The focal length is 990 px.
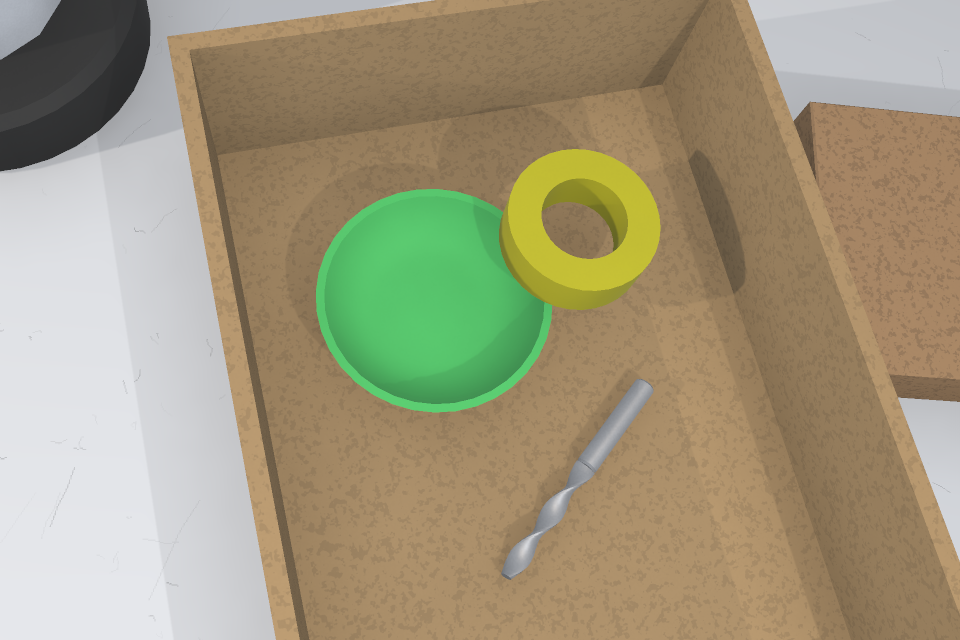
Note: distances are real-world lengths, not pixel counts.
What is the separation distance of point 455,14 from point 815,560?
9.27 inches

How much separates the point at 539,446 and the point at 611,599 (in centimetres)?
6.0

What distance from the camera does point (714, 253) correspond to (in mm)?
400

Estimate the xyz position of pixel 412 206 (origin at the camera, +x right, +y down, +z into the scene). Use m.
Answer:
(-0.025, -0.043, 0.373)

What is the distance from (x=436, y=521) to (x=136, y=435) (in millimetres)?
111

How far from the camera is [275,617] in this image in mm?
268

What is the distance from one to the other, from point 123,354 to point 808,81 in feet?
1.012

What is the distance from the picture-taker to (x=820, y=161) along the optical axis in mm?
387

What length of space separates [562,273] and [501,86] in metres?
0.090

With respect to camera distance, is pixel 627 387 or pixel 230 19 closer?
pixel 627 387

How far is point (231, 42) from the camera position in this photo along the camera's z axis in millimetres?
322

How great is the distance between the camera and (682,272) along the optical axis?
396mm

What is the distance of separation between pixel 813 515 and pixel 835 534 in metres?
0.014

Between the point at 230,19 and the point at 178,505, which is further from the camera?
the point at 230,19

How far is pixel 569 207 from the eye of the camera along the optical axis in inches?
15.70

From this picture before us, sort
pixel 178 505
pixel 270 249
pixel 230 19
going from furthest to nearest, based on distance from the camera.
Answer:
pixel 230 19 > pixel 270 249 > pixel 178 505

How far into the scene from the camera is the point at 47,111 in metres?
0.353

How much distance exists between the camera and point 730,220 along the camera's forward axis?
386 mm

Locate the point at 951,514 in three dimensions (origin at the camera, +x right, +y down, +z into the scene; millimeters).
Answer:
(182, 75, 381)

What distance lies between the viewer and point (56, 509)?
0.341 m

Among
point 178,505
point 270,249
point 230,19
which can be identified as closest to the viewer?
point 178,505

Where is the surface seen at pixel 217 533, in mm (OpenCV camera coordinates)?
(-92, 74, 345)
